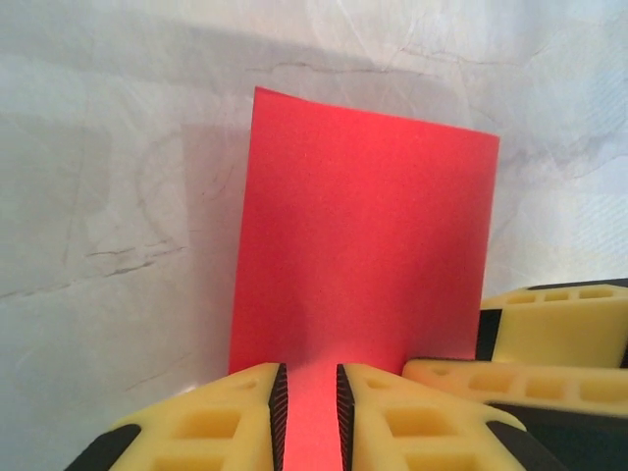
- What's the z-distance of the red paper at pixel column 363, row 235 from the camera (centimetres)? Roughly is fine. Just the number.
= 11
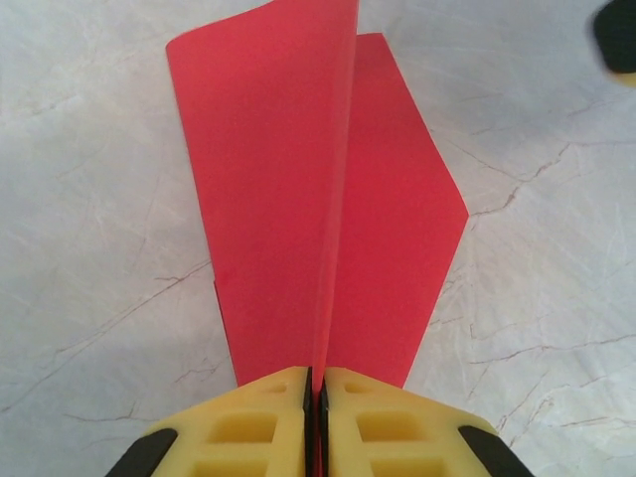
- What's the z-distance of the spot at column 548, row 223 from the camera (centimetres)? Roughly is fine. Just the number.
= 15
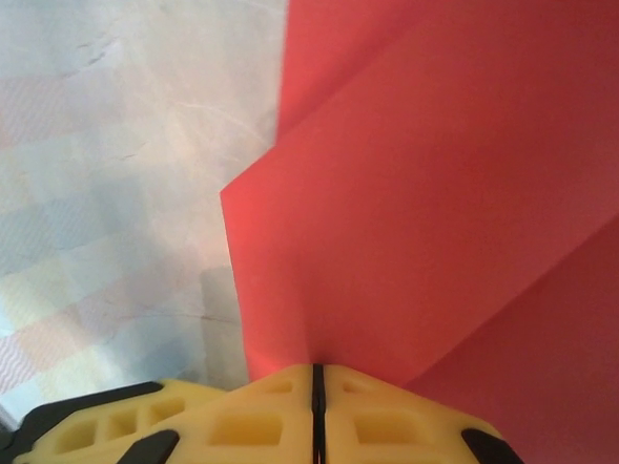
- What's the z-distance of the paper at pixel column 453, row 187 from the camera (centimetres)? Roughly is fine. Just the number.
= 6
